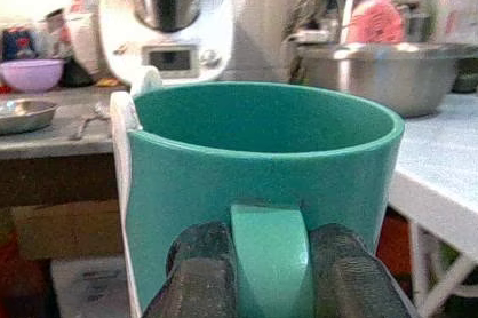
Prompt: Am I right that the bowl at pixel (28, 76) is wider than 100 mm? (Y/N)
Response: N.

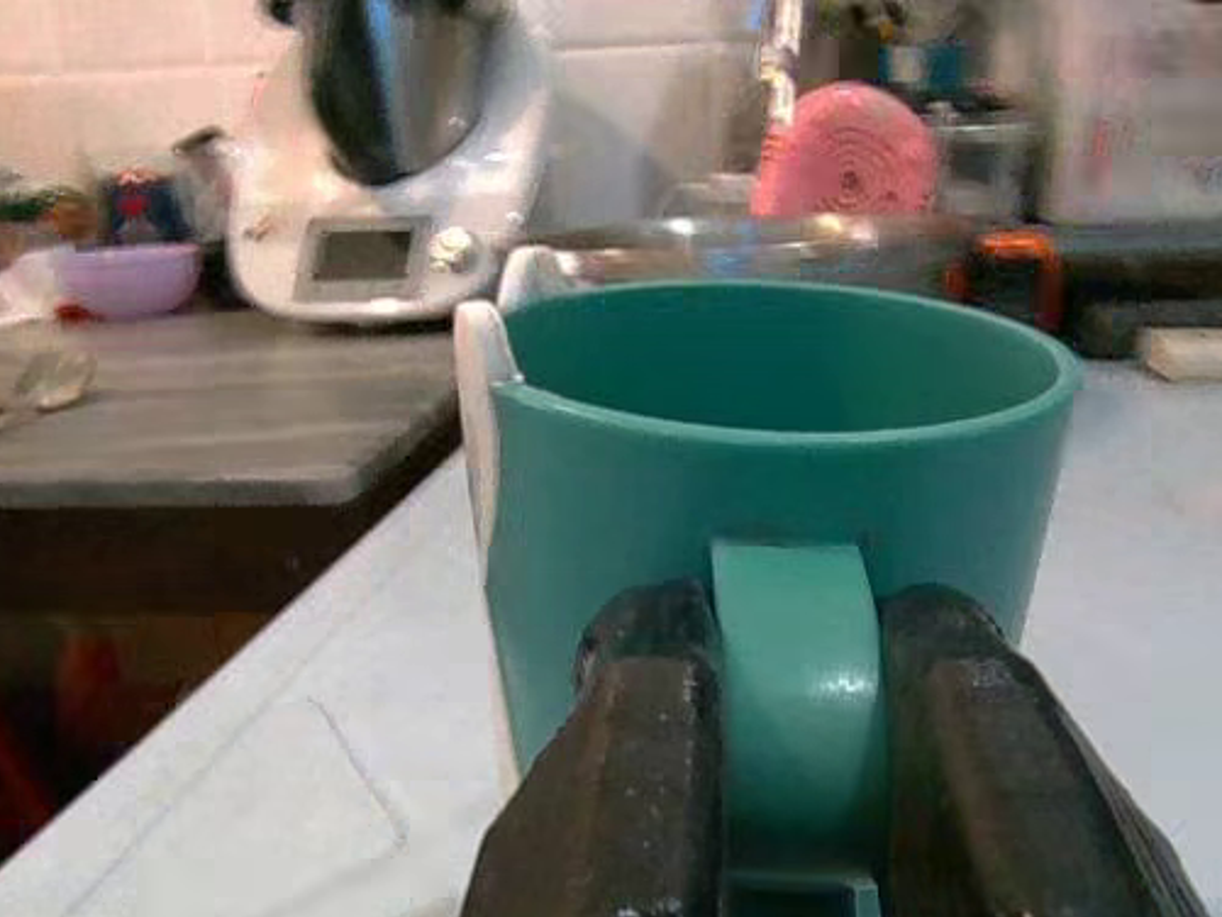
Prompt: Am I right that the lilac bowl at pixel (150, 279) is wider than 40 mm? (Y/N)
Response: Y.

